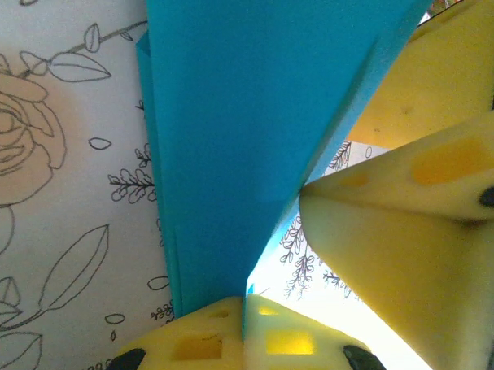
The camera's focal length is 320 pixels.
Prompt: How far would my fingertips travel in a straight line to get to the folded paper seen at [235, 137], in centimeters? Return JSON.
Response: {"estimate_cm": 5.2}

